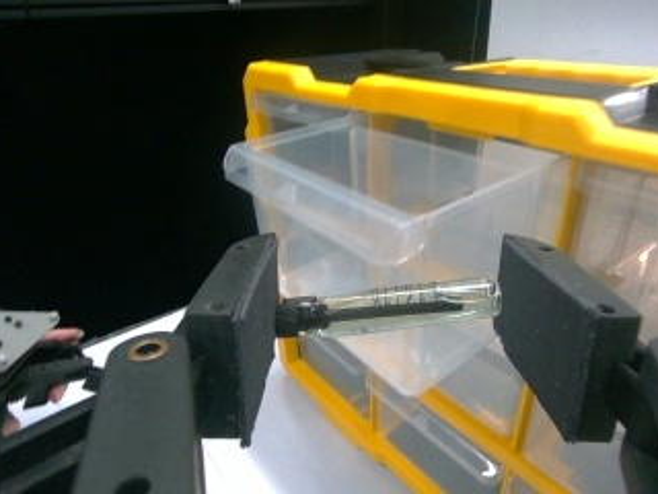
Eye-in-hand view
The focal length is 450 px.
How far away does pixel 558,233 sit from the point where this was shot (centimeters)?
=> Around 18.2 centimeters
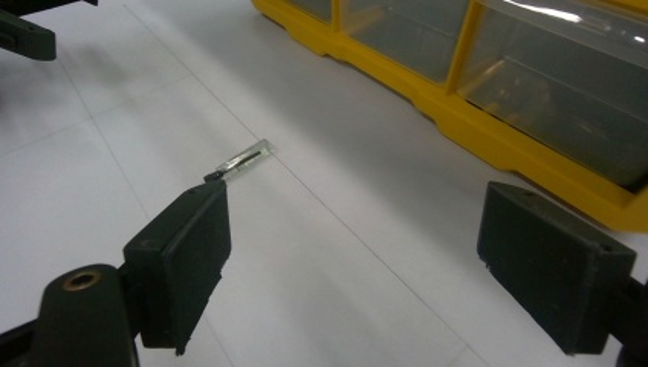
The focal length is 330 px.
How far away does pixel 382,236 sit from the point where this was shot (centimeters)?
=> Around 20.0 centimeters
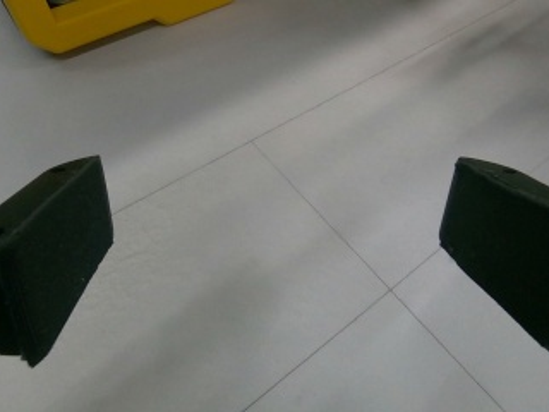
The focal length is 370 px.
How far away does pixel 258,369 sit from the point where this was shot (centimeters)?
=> Around 12.8 centimeters
